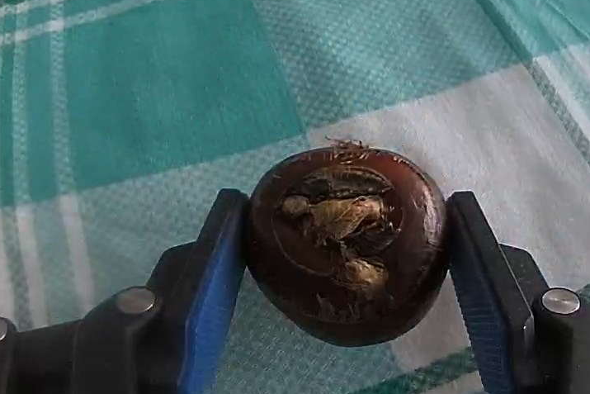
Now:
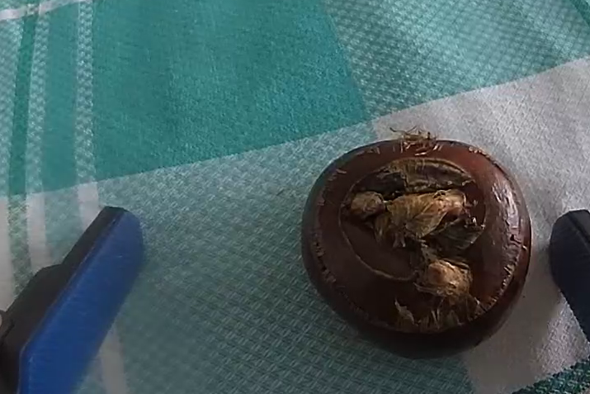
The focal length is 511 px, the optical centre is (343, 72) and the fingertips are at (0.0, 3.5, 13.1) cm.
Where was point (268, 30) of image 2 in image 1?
[217, 56]
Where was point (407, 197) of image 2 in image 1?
[329, 201]
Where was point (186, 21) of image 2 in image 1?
[146, 49]
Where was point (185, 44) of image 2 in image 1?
[145, 70]
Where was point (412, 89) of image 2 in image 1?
[341, 105]
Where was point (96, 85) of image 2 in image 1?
[70, 108]
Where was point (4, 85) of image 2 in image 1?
out of view
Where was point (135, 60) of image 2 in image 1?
[103, 85]
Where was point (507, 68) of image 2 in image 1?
[427, 83]
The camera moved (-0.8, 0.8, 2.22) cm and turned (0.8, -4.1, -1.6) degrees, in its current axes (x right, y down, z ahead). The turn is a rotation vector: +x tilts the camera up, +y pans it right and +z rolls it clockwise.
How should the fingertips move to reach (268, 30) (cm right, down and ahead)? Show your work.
In image 1: (217, 56)
Lens distortion: small
Without the rotation = (217, 56) rotated by (-0.8, 4.1, 1.6) degrees = (256, 60)
Shift in y = 60 − 30 = 30 px
Pixels from centre = 60 − 72 = -12 px
Depth = (focal length × move down − pixels from centre × move ahead) ÷ shift = (511 × 0.8 − (-12) × 2.22) ÷ 30 = (408.8 − (-26.64)) ÷ 30 = 435.44 ÷ 30 = 14.5 cm
Right of the camera = (x − centre x) × depth ÷ focal length = (268 − 343) × 14.5 ÷ 511 = -2.1 cm
Down from the camera = (y − centre y) × depth ÷ focal length = (30 − 72) × 14.5 ÷ 511 = -1.2 cm
Offset = (right, down, depth) − fingertips = (-2.1, -1.2, 14.5) − (0.0, 3.5, 13.1) = (-2.1, -4.7, 1.4) cm
Between the fingers? no
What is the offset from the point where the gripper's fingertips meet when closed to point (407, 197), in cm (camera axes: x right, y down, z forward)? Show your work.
In image 1: (329, 201)
Lens distortion: small
Without the rotation = (329, 201) rotated by (-0.8, 4.1, 1.6) degrees = (362, 209)
Shift in x = 362 − 407 = -45 px
Pixels from centre = 362 − 343 = 19 px
Depth = (focal length × move right − pixels from centre × move ahead) ÷ shift = (511 × (-0.8) − 19 × 2.22) ÷ (-45) = (-408.8 − 42.18) ÷ (-45) = -450.98 ÷ (-45) = 10.0 cm
Right of the camera = (x − centre x) × depth ÷ focal length = (407 − 343) × 10.0 ÷ 511 = 1.3 cm
Down from the camera = (y − centre y) × depth ÷ focal length = (197 − 72) × 10.0 ÷ 511 = 2.4 cm
Offset = (right, down, depth) − fingertips = (1.3, 2.4, 10.0) − (0.0, 3.5, 13.1) = (1.3, -1.1, -3.1) cm
Between the fingers? maybe
